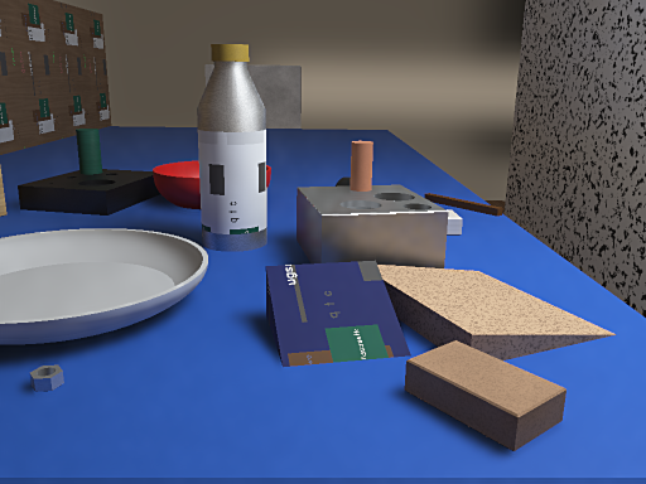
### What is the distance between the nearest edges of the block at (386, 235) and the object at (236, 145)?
0.027 m

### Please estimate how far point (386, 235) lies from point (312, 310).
0.120 m

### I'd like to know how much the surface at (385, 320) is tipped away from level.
25°

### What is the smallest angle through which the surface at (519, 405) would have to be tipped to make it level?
1°

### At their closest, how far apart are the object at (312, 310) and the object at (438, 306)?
0.005 m

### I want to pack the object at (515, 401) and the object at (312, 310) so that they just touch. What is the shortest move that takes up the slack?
0.024 m

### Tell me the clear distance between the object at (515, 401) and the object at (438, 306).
0.007 m

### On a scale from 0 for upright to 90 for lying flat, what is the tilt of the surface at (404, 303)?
1°

